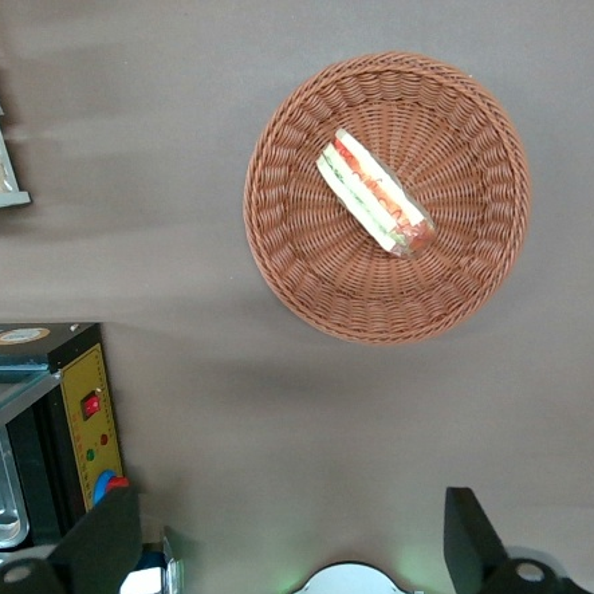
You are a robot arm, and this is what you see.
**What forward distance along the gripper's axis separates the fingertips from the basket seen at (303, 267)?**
approx. 0.45 meters

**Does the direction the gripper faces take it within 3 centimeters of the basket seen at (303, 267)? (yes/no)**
no

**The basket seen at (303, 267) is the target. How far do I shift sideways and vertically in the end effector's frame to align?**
0.02 meters left and 0.05 meters up

